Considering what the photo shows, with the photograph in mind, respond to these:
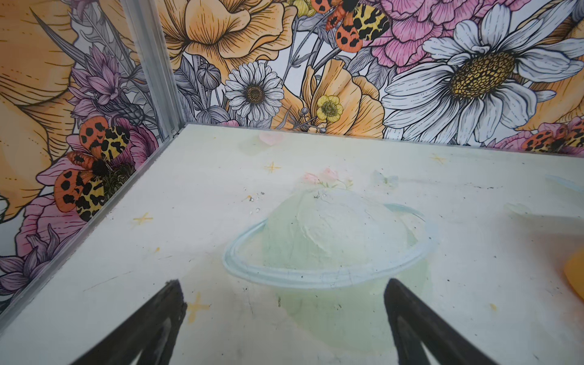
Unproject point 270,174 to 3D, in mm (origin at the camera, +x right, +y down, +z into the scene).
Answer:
(-26, -3, 351)

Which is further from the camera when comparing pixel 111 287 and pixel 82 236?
pixel 82 236

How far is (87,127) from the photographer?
0.301 m

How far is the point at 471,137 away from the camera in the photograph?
0.475 meters

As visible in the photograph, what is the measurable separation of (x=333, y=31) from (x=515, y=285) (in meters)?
0.429

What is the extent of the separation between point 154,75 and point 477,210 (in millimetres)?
618

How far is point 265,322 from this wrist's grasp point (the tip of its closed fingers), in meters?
0.122

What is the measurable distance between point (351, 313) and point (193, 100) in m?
0.489

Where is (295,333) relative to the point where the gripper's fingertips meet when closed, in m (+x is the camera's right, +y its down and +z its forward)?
(0.009, 0.081, 0.089)

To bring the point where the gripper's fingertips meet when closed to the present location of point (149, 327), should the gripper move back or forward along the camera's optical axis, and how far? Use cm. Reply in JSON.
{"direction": "back", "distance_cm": 2.2}

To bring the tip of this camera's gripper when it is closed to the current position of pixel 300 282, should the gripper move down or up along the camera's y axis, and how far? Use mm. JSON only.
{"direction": "down", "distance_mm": 54}

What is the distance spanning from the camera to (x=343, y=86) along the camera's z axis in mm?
433

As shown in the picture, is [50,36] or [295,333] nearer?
[295,333]

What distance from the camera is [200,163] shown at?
36.1 centimetres

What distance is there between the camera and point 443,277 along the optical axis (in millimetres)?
229

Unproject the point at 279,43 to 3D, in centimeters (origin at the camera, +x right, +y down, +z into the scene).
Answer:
(-1.2, -24.1, 39.8)

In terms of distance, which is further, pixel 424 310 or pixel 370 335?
pixel 370 335

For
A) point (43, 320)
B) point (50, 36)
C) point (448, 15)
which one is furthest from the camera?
point (448, 15)

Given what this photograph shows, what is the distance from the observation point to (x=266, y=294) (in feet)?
0.678

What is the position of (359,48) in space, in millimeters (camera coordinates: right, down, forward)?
(141, -228, 391)

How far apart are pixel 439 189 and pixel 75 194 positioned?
1.836ft

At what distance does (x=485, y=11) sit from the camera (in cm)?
34.6

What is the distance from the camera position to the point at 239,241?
25.1 cm

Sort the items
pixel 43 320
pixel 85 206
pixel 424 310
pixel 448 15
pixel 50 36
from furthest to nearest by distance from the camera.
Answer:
pixel 448 15
pixel 85 206
pixel 50 36
pixel 43 320
pixel 424 310

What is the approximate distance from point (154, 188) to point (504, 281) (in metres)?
0.461

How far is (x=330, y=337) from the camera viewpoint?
18.3 centimetres

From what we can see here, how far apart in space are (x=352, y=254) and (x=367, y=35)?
1.194ft
